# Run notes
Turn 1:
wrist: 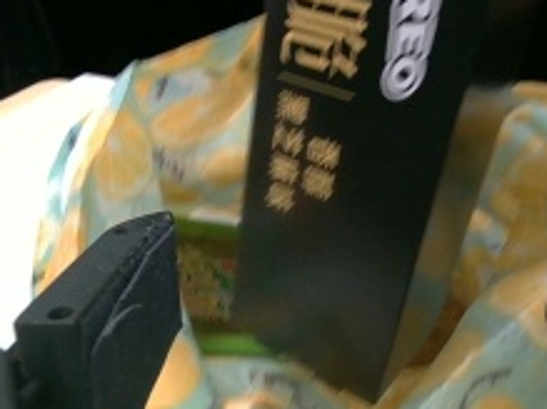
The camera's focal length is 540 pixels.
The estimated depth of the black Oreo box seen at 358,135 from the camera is 13.1 cm.
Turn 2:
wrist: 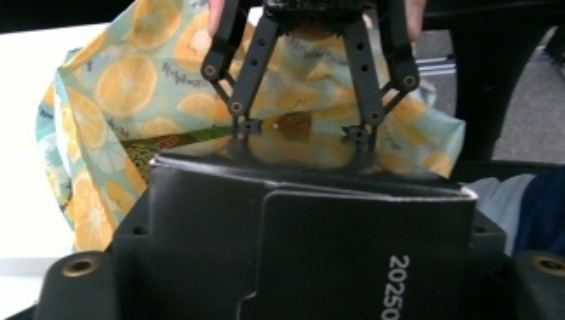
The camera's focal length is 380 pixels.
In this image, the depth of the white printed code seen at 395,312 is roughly 6.8 cm.
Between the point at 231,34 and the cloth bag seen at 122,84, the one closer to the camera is the point at 231,34.
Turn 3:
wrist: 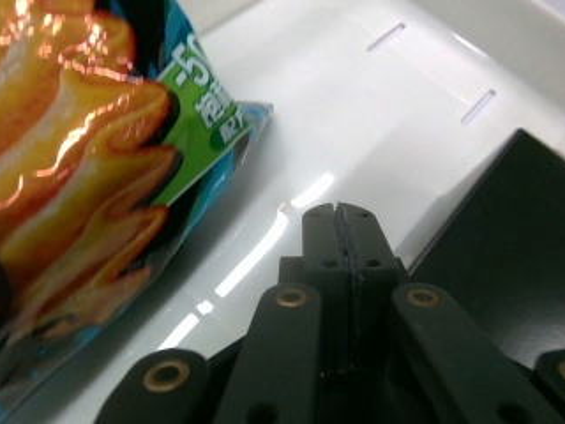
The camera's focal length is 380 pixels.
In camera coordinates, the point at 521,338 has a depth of 9.3 cm.
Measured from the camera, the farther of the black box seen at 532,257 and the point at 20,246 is the black box seen at 532,257.
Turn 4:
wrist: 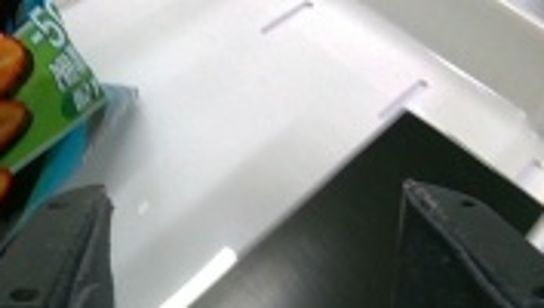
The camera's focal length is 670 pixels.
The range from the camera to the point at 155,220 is 22.2 cm.
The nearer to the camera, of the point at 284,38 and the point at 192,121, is the point at 192,121.
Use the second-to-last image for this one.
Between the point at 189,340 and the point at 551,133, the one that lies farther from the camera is the point at 551,133.
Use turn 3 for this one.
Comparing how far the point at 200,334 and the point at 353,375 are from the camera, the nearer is the point at 353,375.
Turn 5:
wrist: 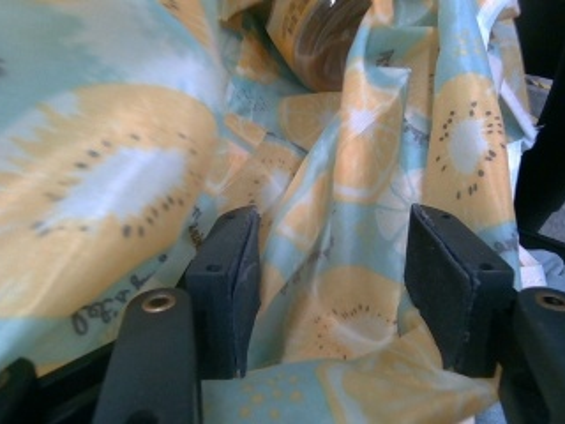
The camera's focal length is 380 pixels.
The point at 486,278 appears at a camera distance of 6.8 cm.
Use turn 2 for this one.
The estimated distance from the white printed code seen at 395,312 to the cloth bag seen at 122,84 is 24.2 cm.
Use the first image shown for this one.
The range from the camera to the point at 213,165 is 24.0 cm.
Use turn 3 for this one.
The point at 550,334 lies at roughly 9.5 cm from the camera.
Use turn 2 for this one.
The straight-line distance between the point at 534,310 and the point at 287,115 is 21.3 cm.
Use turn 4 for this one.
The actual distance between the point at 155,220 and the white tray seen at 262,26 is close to 11.3 cm.
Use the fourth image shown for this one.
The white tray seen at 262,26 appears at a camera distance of 29.7 cm.
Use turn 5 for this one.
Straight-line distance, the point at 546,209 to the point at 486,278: 43.4 cm.
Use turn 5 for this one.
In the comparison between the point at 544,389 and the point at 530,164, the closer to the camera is the point at 544,389.
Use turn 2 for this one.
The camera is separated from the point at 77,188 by 20.4 cm.
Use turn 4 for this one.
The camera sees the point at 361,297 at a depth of 15.8 cm.
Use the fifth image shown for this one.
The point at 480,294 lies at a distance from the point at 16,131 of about 8.5 cm.
